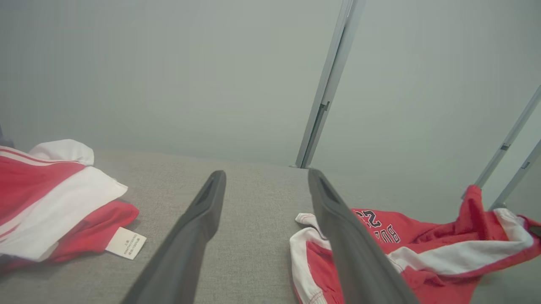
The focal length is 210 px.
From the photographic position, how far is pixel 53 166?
0.895 feet

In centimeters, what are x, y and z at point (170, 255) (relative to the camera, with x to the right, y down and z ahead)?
(-3.0, 2.8, 6.1)

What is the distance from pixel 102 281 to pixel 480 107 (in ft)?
4.303

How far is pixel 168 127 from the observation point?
2.223 feet

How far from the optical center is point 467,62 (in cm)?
76.3

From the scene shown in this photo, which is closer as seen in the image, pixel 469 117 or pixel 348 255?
pixel 348 255

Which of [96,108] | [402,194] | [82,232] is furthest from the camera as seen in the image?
[96,108]

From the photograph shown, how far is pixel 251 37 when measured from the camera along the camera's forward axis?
0.610m

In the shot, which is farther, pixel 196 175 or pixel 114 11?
pixel 114 11

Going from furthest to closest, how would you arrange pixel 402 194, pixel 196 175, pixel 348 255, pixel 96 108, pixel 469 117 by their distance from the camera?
pixel 469 117
pixel 96 108
pixel 402 194
pixel 196 175
pixel 348 255

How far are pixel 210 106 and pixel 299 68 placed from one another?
12.43 inches

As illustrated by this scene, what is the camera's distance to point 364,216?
11.66 inches

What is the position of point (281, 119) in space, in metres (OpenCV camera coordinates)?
(0.036, -0.145, 0.745)

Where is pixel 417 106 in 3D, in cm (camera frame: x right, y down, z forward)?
(58.5, -21.6, 81.8)

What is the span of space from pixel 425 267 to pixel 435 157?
3.070 ft

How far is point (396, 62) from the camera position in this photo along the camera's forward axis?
2.379 ft

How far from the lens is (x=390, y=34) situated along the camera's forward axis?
68.0cm

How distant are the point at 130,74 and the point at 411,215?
792 millimetres

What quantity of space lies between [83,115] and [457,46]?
1.289 m

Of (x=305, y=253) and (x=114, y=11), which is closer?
(x=305, y=253)

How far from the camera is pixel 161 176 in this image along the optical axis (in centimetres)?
35.4

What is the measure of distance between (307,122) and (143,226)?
0.638 meters

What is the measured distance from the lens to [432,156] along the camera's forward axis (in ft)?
3.118
